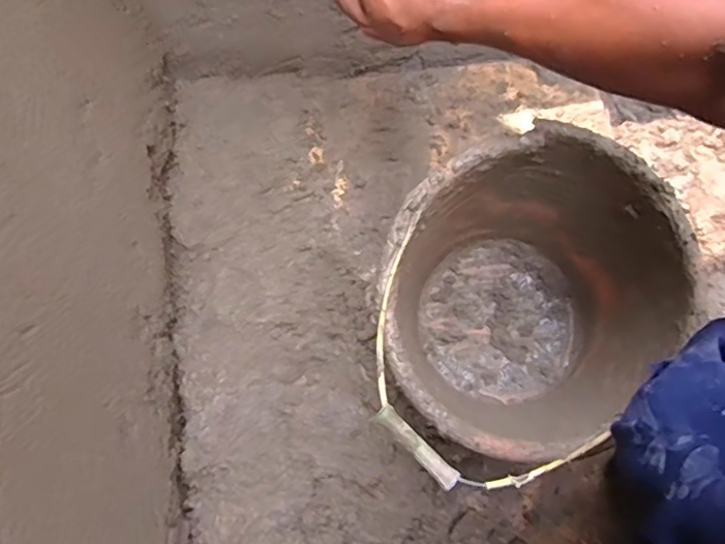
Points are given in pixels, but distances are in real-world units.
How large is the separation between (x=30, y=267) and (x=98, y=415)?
0.126 metres

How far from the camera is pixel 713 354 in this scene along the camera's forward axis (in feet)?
1.062

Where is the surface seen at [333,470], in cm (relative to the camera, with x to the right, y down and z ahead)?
(-3.0, 21.1, 63.9)

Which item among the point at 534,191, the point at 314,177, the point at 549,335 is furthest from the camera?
the point at 314,177

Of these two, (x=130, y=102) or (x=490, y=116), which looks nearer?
(x=130, y=102)

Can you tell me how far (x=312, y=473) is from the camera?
631 mm

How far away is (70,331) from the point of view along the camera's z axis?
1.487 ft

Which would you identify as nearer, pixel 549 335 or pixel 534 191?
pixel 534 191

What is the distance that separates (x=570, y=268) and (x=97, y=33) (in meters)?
0.533

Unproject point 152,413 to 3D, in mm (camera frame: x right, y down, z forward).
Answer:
(-190, 128, 555)

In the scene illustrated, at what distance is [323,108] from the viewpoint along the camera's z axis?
0.758m

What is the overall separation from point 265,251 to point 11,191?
12.60 inches

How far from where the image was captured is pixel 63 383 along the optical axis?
0.426m

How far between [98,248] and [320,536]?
35.0 cm

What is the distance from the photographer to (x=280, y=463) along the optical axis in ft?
2.054

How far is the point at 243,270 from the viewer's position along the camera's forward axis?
0.700 m

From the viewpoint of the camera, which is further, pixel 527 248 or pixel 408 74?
pixel 408 74

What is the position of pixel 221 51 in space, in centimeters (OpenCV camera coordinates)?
(-16.6, -26.2, 72.1)

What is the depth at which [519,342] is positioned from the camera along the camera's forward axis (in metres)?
0.665

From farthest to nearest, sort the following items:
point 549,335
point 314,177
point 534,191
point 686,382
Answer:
point 314,177 → point 549,335 → point 534,191 → point 686,382

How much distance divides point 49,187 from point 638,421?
0.434 m

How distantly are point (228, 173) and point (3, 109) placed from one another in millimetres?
326

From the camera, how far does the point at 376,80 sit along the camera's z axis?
769 millimetres
